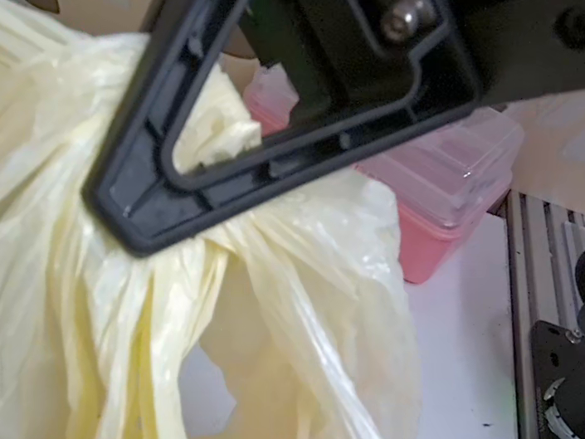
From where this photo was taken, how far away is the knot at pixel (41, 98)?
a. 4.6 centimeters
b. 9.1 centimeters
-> b.
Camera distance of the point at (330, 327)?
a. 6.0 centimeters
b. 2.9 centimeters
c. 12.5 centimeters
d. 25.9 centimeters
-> c.
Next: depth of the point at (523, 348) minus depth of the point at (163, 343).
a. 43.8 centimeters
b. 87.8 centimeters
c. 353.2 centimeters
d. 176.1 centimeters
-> a.
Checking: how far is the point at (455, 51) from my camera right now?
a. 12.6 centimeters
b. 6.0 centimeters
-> a.
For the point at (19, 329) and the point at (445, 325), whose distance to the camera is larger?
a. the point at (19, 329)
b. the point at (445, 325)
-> b.
